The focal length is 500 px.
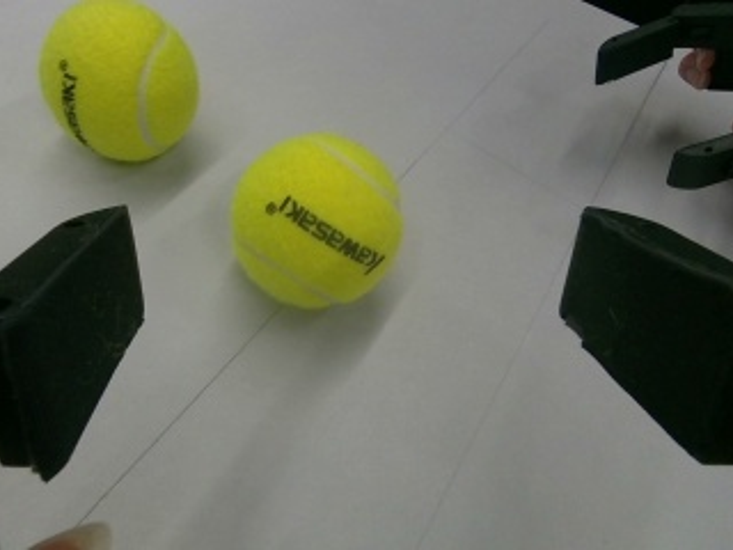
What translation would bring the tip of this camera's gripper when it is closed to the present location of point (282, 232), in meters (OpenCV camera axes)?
(-0.023, -0.010, 0.057)

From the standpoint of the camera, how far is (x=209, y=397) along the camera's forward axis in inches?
6.98

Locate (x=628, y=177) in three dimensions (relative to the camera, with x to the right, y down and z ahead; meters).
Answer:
(0.159, -0.059, 0.318)

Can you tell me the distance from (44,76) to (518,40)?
12.91 inches

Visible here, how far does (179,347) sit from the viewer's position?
0.185 m

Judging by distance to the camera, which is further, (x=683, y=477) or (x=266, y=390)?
(x=683, y=477)

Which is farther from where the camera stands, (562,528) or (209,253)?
(209,253)

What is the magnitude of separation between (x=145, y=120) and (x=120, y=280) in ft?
0.458

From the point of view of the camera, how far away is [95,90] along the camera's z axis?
7.29 inches

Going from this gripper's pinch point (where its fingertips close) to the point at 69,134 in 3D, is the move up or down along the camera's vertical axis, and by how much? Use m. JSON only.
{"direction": "up", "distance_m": 0.056}

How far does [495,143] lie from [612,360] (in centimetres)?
24.0

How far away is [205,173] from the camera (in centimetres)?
23.6

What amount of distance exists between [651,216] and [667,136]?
0.296ft

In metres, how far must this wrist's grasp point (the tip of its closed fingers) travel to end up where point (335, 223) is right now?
0.059

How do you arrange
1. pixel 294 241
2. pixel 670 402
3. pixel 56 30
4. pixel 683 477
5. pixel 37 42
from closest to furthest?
1. pixel 670 402
2. pixel 294 241
3. pixel 56 30
4. pixel 683 477
5. pixel 37 42

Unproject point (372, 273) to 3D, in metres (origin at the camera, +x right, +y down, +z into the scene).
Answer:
(0.002, 0.000, 0.182)

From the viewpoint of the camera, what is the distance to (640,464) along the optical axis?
20.8 cm

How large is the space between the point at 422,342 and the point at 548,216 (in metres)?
0.117

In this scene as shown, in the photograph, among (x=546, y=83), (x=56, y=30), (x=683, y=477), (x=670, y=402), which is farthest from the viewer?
(x=546, y=83)

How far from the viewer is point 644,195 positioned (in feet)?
1.021

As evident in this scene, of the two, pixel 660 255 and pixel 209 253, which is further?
pixel 209 253

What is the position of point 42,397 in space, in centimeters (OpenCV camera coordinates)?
(-4.4, 1.7, 6.4)

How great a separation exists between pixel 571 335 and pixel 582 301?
0.153m

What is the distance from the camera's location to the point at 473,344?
221 millimetres

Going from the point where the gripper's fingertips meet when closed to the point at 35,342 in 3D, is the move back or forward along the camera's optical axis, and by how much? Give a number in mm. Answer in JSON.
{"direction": "back", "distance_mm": 46}

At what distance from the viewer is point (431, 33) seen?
363 mm

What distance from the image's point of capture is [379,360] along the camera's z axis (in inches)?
8.03
